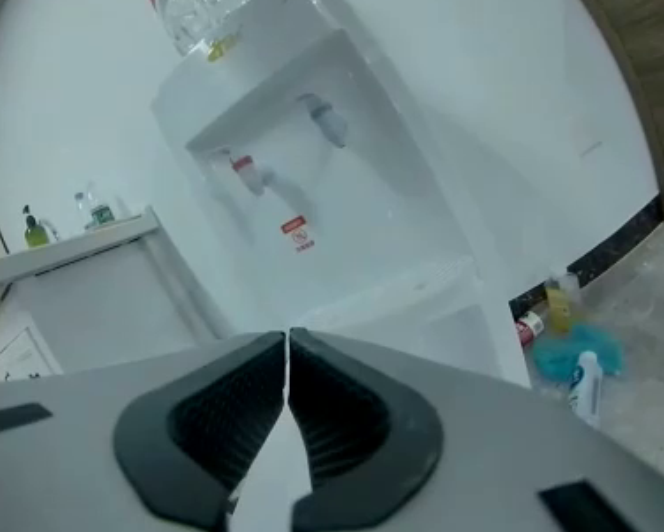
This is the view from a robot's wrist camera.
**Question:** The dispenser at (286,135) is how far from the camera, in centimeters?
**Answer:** 29.4 cm

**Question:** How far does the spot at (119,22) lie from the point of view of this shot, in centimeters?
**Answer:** 46.4 cm

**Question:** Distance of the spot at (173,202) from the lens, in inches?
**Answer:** 26.6 in

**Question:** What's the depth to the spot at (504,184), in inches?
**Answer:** 22.1 in

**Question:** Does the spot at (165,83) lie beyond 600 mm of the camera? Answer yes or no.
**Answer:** no

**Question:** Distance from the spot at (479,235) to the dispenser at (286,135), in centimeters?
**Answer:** 25.2 cm

